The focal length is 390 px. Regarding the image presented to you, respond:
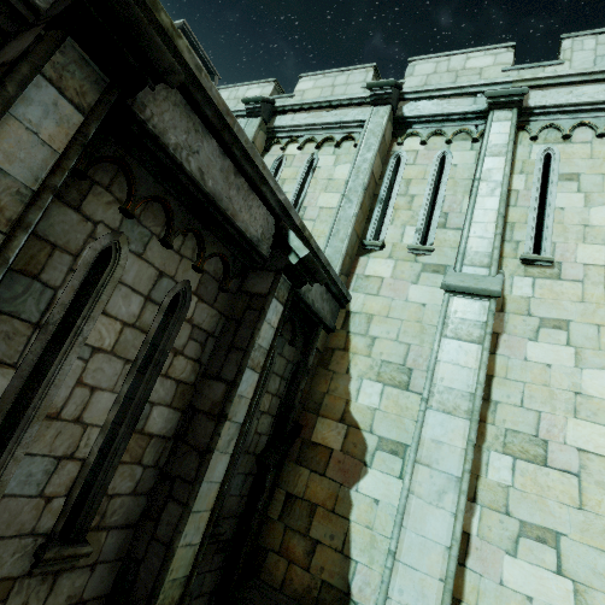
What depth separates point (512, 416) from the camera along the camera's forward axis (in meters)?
5.82

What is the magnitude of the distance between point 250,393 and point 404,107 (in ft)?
25.3

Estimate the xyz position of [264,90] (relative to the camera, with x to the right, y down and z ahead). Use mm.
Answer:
(-1171, -6543, 11327)

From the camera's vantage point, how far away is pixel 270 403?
6.21m

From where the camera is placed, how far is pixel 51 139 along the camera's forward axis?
7.43 feet

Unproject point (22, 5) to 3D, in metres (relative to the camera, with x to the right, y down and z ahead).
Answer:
(-1.77, -1.87, 2.22)

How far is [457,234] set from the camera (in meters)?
7.42

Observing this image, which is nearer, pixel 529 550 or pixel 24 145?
pixel 24 145

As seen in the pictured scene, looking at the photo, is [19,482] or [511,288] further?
[511,288]

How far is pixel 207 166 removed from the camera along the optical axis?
150 inches

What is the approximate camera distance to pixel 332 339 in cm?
739

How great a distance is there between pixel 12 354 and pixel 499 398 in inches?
238

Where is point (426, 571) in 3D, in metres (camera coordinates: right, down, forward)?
(1.47, 3.20, 4.98)

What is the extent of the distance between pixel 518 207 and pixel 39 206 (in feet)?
24.8

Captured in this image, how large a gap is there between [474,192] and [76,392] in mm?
7100

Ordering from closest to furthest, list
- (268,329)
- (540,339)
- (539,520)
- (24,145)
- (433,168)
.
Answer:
(24,145) → (268,329) → (539,520) → (540,339) → (433,168)

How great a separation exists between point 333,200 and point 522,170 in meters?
3.84

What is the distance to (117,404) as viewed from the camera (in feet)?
11.9

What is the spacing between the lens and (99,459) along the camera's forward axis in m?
3.73

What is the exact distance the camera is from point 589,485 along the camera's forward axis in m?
5.21

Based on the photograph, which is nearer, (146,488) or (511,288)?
(146,488)

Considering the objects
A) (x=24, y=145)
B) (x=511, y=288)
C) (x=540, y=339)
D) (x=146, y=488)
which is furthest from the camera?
(x=511, y=288)

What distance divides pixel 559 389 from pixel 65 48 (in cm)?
685
